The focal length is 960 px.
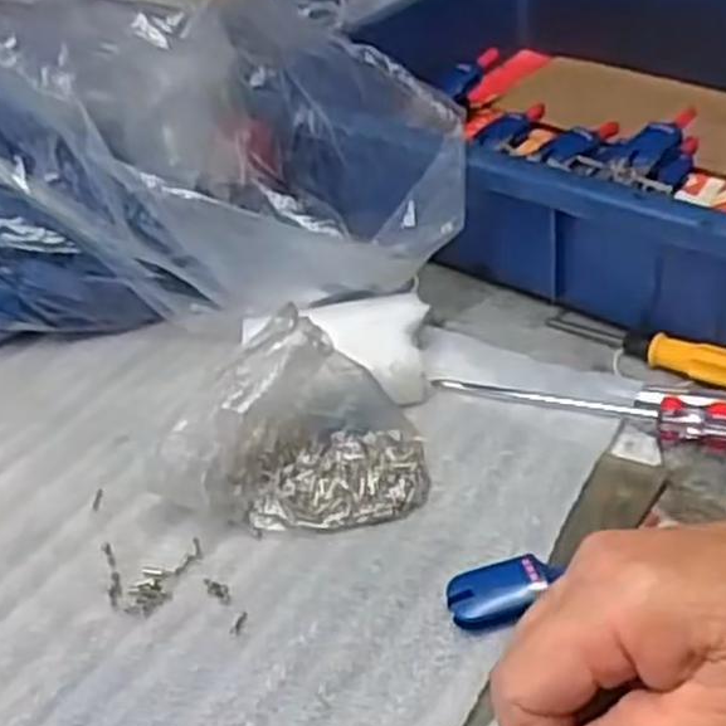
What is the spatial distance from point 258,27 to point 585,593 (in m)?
0.356

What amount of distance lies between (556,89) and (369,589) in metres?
0.416

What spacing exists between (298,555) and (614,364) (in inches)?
7.08

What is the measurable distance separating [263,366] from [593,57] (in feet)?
1.467

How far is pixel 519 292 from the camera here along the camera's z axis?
0.498m

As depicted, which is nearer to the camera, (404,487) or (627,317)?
(404,487)

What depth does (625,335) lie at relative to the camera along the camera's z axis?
0.453 metres

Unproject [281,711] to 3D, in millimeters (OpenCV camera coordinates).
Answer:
(-27, 116, 310)

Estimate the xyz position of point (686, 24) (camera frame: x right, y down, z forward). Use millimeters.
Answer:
(211, -217, 646)

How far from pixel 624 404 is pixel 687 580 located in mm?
215

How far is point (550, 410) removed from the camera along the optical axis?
41.1 centimetres

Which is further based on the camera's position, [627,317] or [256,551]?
[627,317]

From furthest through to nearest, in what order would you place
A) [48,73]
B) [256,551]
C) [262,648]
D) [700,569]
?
1. [48,73]
2. [256,551]
3. [262,648]
4. [700,569]

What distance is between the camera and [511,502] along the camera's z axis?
0.373 meters

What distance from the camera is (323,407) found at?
1.288ft

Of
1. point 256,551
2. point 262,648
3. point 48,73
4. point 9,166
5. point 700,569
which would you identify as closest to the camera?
point 700,569

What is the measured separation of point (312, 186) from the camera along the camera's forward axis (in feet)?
1.739

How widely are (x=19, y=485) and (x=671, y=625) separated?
299 millimetres

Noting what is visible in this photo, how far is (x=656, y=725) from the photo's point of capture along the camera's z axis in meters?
0.205

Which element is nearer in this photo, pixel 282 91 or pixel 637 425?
pixel 637 425

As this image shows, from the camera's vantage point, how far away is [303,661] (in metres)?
0.325

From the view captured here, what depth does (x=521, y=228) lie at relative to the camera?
0.457m

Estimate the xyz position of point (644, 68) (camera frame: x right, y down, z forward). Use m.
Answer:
(0.196, -0.201, 0.684)
